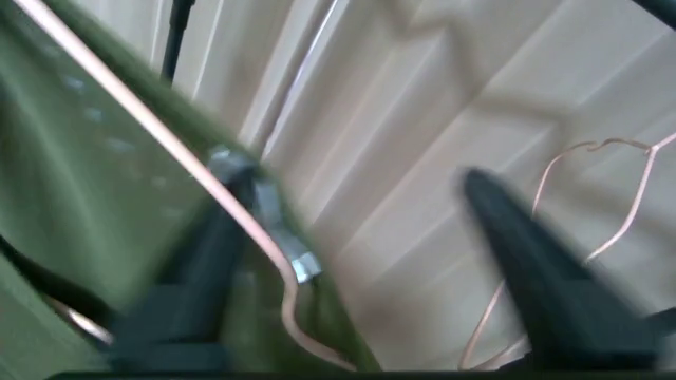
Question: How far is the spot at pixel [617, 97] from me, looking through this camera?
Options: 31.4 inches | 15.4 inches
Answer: 15.4 inches

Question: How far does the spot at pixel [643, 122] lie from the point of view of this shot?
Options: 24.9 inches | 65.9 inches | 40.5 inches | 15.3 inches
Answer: 15.3 inches

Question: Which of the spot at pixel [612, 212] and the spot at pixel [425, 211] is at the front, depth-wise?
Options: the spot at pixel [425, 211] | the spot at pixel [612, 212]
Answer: the spot at pixel [612, 212]

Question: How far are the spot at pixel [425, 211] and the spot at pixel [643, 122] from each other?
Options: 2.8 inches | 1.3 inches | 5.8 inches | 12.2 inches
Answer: 12.2 inches

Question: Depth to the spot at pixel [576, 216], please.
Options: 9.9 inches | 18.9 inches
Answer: 18.9 inches

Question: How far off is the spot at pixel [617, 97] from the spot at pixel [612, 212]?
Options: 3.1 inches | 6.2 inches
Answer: 6.2 inches

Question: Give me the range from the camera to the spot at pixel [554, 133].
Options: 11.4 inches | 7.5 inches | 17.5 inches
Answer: 17.5 inches

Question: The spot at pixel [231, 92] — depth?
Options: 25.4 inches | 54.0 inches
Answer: 25.4 inches

